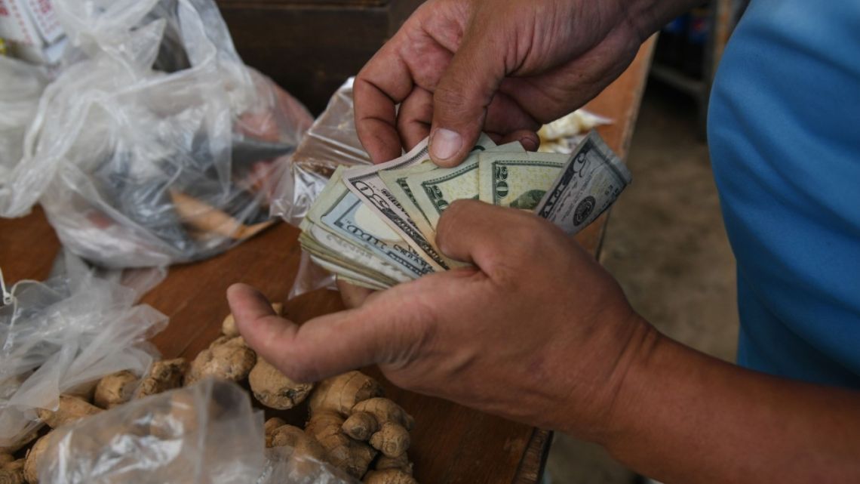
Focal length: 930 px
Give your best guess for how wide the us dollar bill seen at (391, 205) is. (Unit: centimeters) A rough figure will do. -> It's about 6 centimeters across.
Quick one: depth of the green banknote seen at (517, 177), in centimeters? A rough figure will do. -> 43 centimeters, roughly.
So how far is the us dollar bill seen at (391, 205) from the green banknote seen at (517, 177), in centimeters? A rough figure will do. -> I get 6 centimeters.
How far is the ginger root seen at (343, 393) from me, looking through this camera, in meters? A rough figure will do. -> Roughly 0.42 meters from the viewpoint.
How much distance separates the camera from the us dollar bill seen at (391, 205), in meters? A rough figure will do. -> I'd say 0.42 meters.
